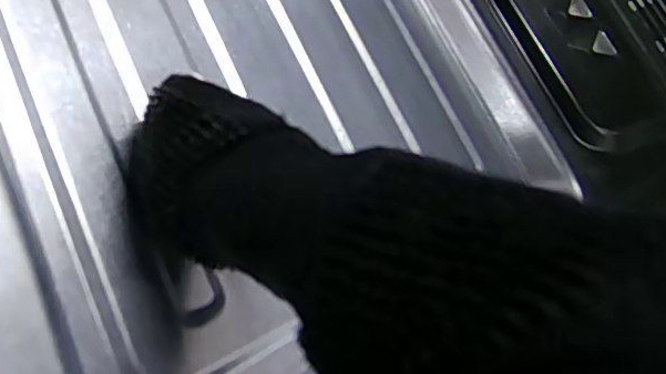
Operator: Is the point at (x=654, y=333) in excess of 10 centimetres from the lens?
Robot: no
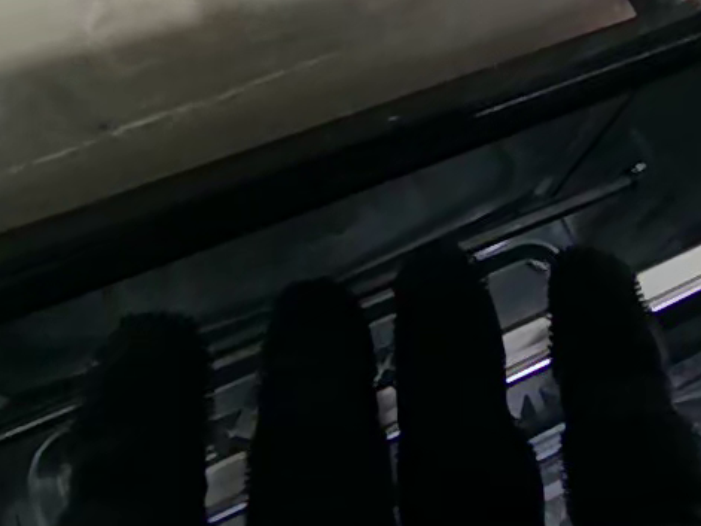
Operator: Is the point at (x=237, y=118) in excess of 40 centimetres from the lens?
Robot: no
